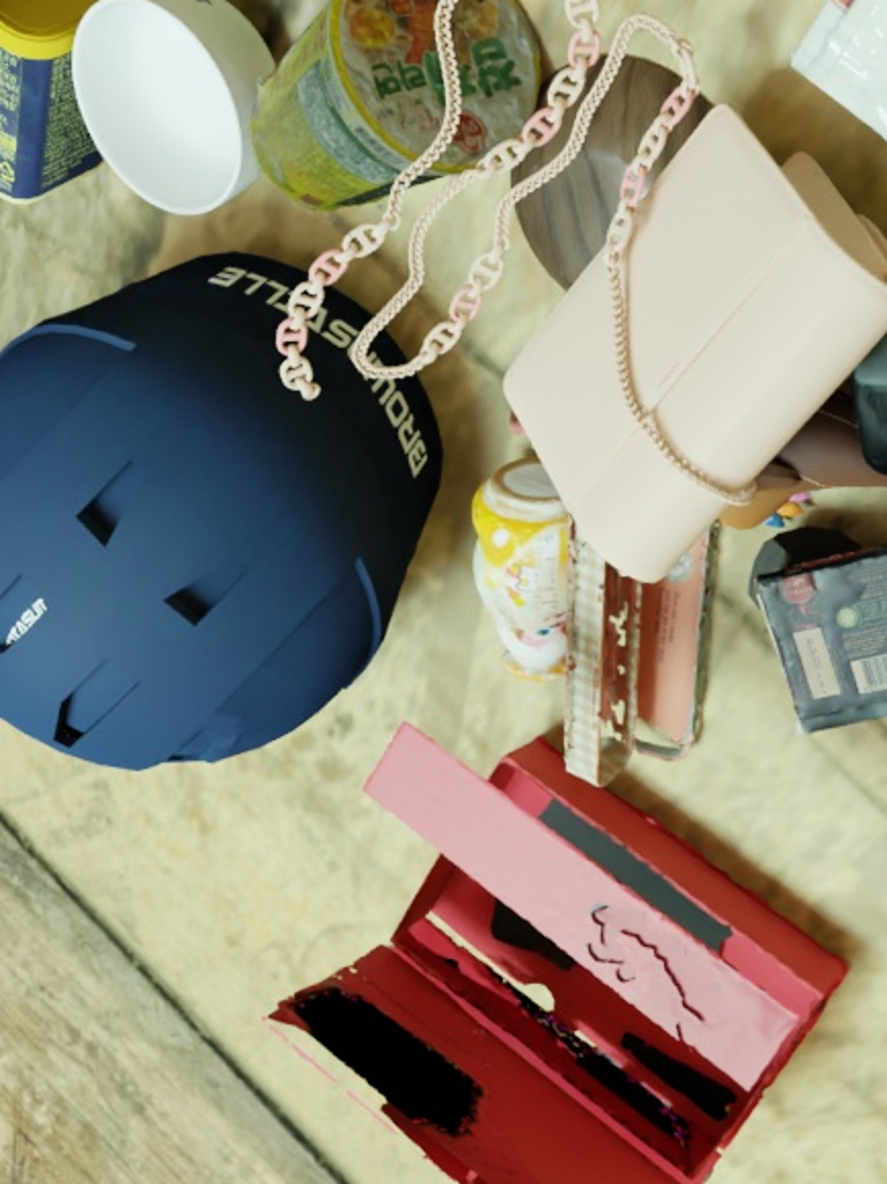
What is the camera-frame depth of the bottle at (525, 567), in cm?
90.2
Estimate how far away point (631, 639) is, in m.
0.86
